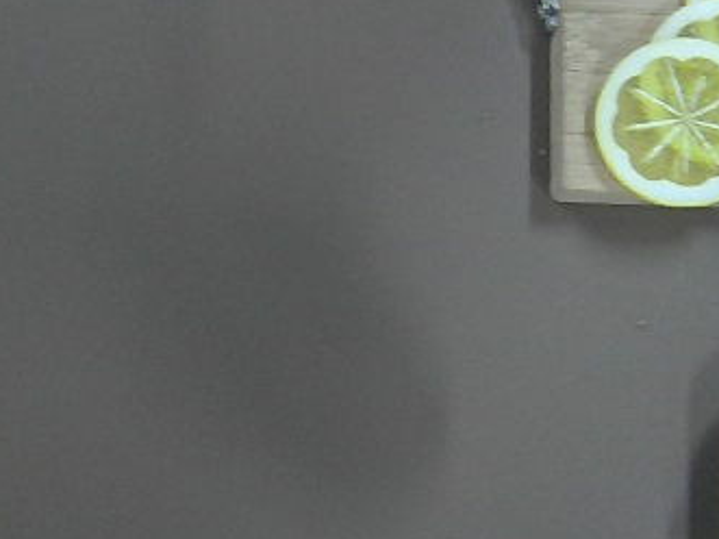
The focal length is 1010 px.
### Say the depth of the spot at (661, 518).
I'd say 0.332 m.

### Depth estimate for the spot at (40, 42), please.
Estimated at 0.353 m.

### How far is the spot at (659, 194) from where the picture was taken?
The camera is 0.328 m from the spot at (659, 194).

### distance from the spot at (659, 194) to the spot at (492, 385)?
Estimated: 0.084 m.

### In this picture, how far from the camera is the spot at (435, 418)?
About 0.336 m from the camera.

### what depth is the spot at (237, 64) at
It's 0.354 m away.

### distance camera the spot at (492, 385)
Estimated at 0.338 m.

